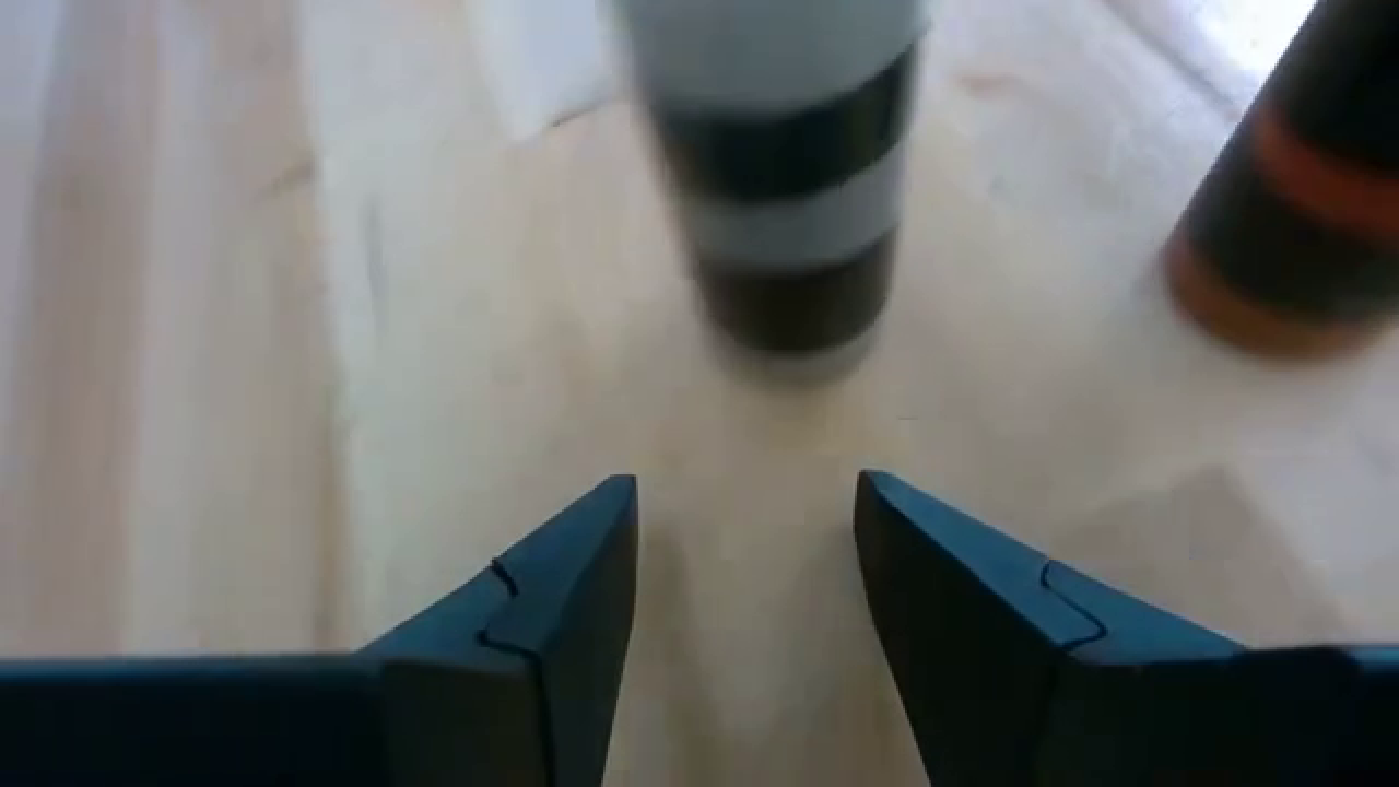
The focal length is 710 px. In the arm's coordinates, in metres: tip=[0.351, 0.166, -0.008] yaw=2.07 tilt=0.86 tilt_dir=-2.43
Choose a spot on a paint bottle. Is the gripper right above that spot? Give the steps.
Paint bottle: pixel (1284, 243)
Spot straight below the gripper: (768, 515)
Gap right in the picture ≈ 0.074 m
Gap up in the picture ≈ 0.028 m
Picture right, in the arm's axes = (cos(yaw), sin(yaw)) = (cos(2.07), sin(2.07)) = (-0.479, 0.878)
Picture up, in the arm's axes = (-sin(yaw), cos(yaw)) = (-0.878, -0.479)
Move = gap right * picture right + gap up * picture up = 0.074 * (-0.479, 0.878) + 0.028 * (-0.878, -0.479) = (-0.060, 0.052) m
Target = tip + move = (0.351, 0.166) + (-0.060, 0.052) = (0.291, 0.218) m
Distance to move = sqrt((-0.060)^2 + 0.052^2) = 0.079 m
Lined up (within 0.02 m)? 0.079 >= 0.02, so no
